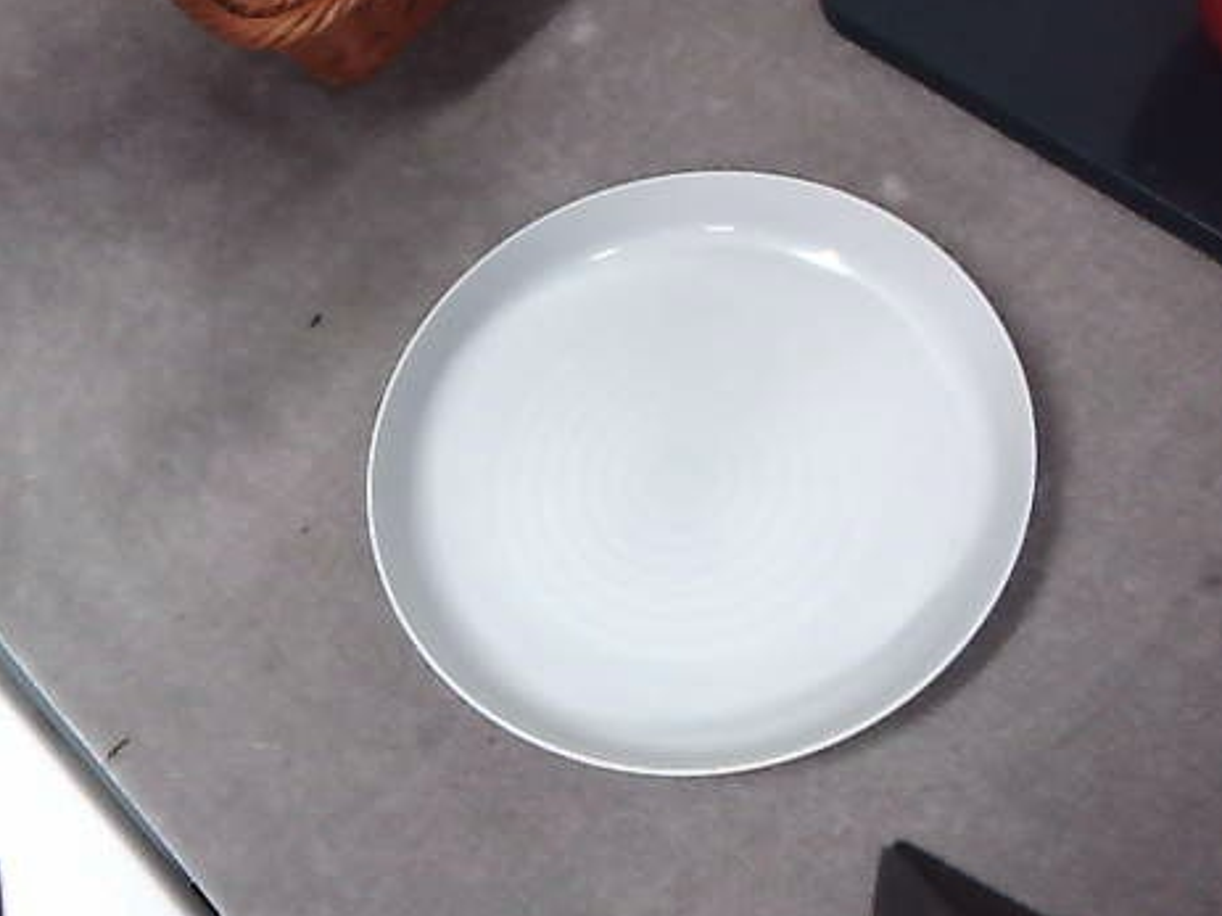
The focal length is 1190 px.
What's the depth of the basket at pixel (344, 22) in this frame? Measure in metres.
Approximately 0.397 metres

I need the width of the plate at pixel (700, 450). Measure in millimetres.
Approximately 184 millimetres

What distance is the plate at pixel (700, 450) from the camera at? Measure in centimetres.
Approximately 35.3 centimetres

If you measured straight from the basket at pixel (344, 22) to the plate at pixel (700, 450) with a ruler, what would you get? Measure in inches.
Approximately 7.4 inches

